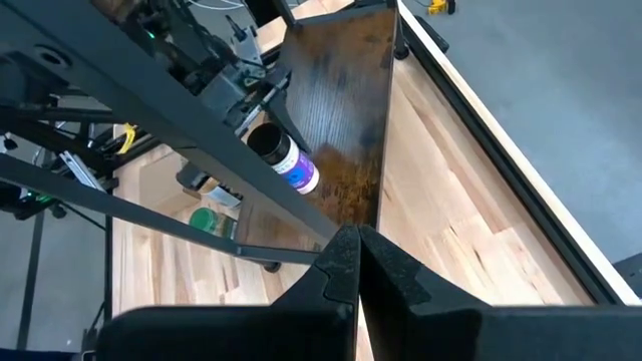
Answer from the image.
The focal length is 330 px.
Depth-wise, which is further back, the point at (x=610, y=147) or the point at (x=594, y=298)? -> The point at (x=610, y=147)
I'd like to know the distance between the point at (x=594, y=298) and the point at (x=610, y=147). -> 109.7 cm
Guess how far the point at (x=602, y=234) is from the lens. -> 107.4 cm
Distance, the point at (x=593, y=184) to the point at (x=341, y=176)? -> 116.4 cm
